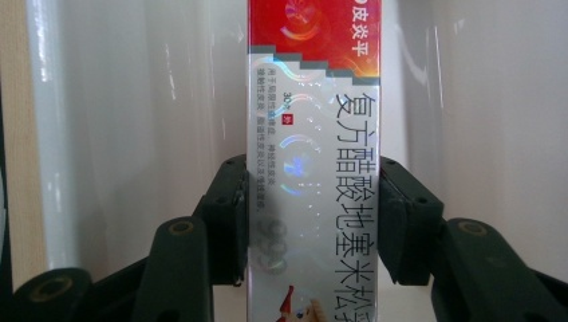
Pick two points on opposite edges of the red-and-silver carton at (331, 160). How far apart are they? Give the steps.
Actual size ~ 4.0 cm
Endpoints: (247, 160), (378, 160)
Size in pixels = 378 - 247 = 131 px
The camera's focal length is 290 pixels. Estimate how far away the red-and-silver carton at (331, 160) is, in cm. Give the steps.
Depth = focal length * actual size / size in pixels = 290 * 4.0 / 131 = 8.9 cm
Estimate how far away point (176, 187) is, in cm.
18.7
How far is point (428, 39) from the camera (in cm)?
19.0
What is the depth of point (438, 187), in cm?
19.5
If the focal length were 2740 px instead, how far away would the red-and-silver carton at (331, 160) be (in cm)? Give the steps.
Depth = focal length * actual size / size in pixels = 2740 * 4.0 / 131 = 83.7 cm
